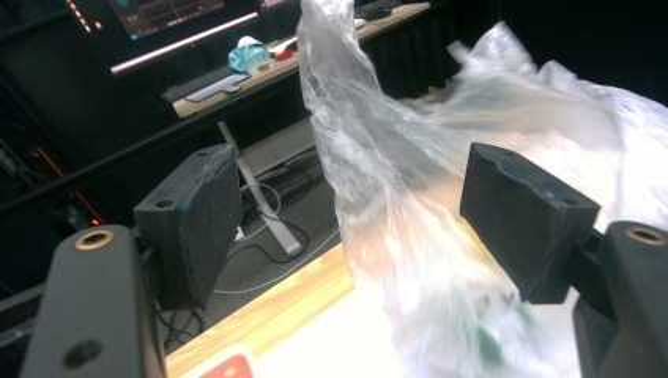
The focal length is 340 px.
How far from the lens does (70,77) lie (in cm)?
136.2

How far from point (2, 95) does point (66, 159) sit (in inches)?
12.32

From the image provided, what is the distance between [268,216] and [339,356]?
137.0cm

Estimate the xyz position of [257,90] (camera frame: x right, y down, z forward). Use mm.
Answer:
(-215, -277, 956)

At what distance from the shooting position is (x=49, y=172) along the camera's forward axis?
4.803 feet

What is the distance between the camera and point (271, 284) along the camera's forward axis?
4.441 ft

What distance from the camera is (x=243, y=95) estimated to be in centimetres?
95.6

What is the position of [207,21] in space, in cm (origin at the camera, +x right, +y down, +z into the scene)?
(-48.6, -64.3, 129.8)

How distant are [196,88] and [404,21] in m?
0.745

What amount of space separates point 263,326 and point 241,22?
1.299 metres

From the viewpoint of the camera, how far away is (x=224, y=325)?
1.363ft

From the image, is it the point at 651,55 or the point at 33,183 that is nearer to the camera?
the point at 651,55

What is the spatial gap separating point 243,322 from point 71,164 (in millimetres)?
1555

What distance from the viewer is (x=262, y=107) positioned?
1550mm

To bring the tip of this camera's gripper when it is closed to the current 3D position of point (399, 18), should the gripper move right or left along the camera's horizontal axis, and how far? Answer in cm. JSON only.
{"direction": "right", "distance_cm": 22.0}

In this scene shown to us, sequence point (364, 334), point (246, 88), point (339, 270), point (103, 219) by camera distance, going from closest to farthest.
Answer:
point (364, 334)
point (339, 270)
point (246, 88)
point (103, 219)

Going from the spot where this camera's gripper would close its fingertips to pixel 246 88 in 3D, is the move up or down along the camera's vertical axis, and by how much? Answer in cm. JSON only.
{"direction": "up", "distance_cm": 29.6}

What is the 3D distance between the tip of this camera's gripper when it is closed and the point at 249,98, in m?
0.911

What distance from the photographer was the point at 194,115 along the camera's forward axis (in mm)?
927

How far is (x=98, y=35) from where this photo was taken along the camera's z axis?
3.792 feet

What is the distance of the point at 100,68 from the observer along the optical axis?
53.27 inches

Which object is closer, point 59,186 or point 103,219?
point 59,186

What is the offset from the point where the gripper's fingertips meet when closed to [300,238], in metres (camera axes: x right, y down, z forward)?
(-0.159, 0.225, 1.432)

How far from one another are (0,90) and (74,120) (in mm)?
240

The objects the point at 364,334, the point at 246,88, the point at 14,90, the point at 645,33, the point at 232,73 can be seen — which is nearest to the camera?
the point at 364,334

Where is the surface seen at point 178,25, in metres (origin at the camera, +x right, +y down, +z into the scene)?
(-0.576, -0.606, 1.257)

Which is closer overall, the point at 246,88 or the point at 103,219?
the point at 246,88
